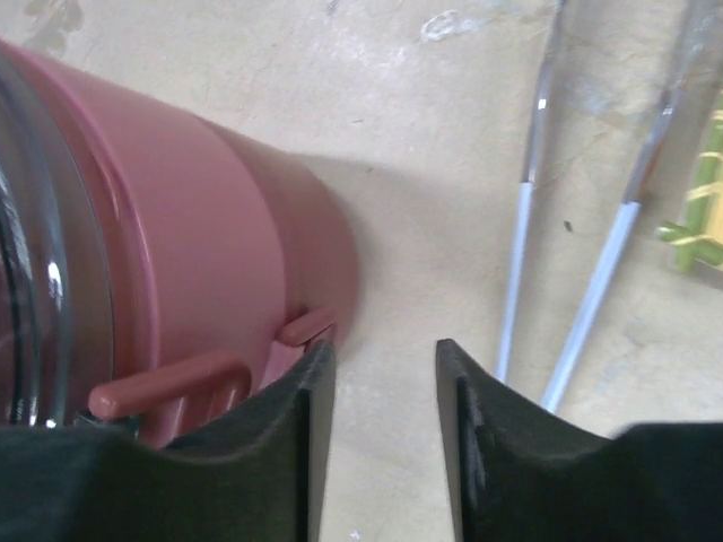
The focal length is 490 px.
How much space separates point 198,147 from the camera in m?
0.159

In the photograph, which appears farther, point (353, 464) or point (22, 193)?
point (353, 464)

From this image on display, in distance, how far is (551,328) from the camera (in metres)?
0.234

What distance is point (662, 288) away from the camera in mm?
217

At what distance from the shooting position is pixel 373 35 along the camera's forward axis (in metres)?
0.257

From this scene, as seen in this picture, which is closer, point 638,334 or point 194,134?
point 194,134

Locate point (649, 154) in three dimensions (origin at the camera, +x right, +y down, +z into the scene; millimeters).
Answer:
(128, -52, 210)

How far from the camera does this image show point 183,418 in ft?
0.378

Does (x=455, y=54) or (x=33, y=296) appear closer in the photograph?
(x=33, y=296)

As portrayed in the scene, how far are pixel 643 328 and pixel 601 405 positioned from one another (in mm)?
42

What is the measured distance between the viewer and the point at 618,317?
224 millimetres

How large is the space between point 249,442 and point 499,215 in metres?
0.190

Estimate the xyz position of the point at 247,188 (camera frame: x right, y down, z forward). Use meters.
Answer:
(-0.038, -0.028, 0.170)

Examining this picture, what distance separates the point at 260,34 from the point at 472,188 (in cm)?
14.8

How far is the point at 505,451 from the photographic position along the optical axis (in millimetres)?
73

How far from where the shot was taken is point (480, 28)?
239mm

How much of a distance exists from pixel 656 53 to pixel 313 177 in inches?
6.79

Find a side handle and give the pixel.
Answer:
(170, 385)
